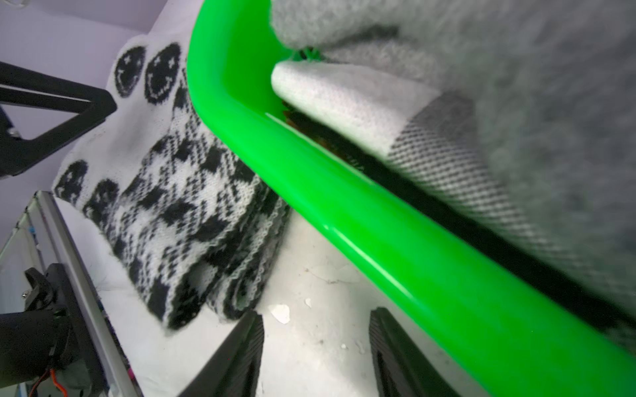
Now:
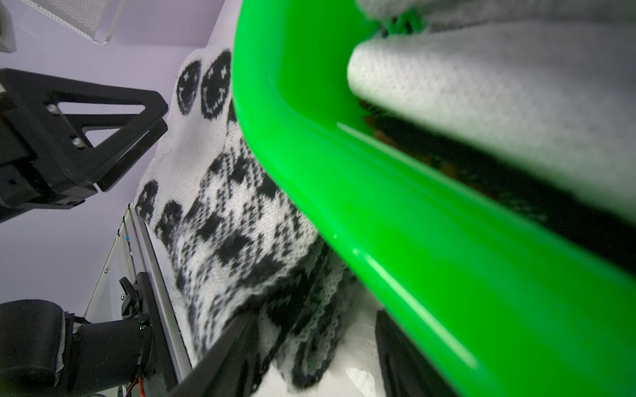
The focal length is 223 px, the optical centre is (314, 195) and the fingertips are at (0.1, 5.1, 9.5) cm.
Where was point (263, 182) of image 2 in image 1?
[206, 160]
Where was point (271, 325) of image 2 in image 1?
[209, 267]
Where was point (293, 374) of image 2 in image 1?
[224, 305]
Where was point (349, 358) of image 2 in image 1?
[274, 294]
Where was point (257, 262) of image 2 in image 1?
[204, 222]
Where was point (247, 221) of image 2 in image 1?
[190, 191]
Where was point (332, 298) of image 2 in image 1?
[259, 248]
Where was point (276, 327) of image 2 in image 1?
[213, 268]
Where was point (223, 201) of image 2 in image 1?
[167, 177]
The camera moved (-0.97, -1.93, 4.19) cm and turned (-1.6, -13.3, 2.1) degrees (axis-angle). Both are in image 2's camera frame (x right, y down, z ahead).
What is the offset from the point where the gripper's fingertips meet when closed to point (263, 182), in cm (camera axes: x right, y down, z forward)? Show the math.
In image 1: (206, 160)
Lens distortion: small, but non-square pixels can throw off triangulation
Depth: about 13.4 cm
Right of the camera = (x - centre x) * depth / focal length = (263 - 314) * 13.4 / 223 = -3.1 cm
Down from the camera = (y - centre y) * depth / focal length = (182 - 195) * 13.4 / 223 = -0.8 cm
From the fingertips = (right, down, depth) - fingertips = (-3.1, -0.8, 13.4) - (0.1, 5.1, 9.5) = (-3.2, -5.9, 3.9) cm
Between the fingers? no
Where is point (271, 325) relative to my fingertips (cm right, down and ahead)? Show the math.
In image 1: (209, 267)
Lens distortion: small
With the camera's turn undone = (209, 267) rotated by (1.6, 13.3, -2.1) degrees = (270, 258)
Disparity in y = 258 - 325 = -67 px
Pixels from centre = 258 - 195 = 63 px
Depth = (focal length * move down - pixels from centre * move ahead) / disparity = (223 * (-1.93) - 63 * 4.19) / (-67) = (-430.39 - 263.97) / (-67) = -694.36 / (-67) = 10.4 cm
Right of the camera: about -2.0 cm
Down from the camera: about 5.7 cm
From the fingertips = (right, down, depth) - fingertips = (-2.0, 5.7, 10.4) - (0.1, 5.1, 9.5) = (-2.1, 0.6, 0.9) cm
Between the fingers? maybe
